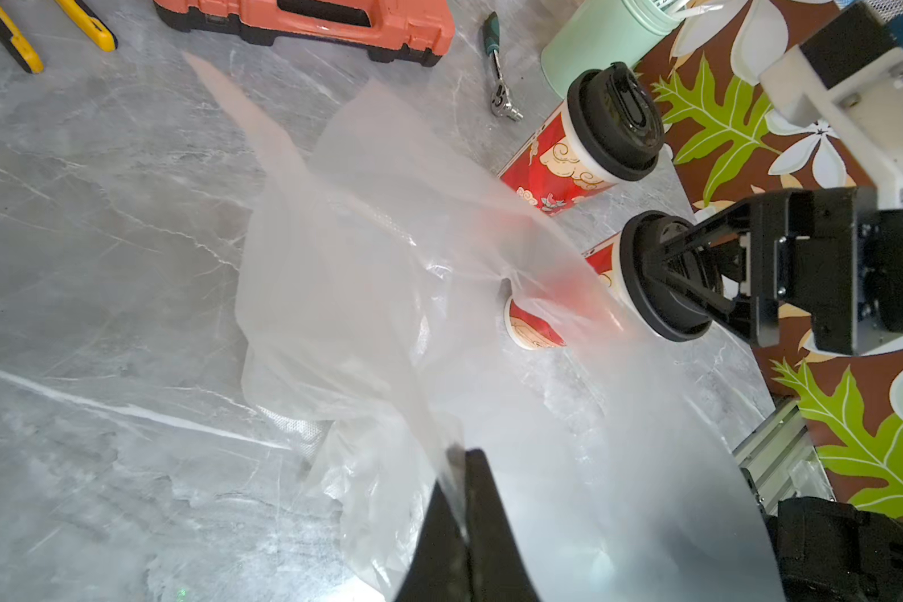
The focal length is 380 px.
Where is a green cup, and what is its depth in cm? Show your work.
Position in the image: (618, 24)
Opposite edges: (578, 7), (634, 67)
Size in the image = sqrt((634 - 578)^2 + (67 - 7)^2) = 82 px
Physical size: about 10.3 cm
Depth = focal length * physical size / size in the image = 380 * 10.3 / 82 = 47.7 cm
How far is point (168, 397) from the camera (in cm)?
25.3
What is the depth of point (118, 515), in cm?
22.6
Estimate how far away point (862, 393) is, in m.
0.547
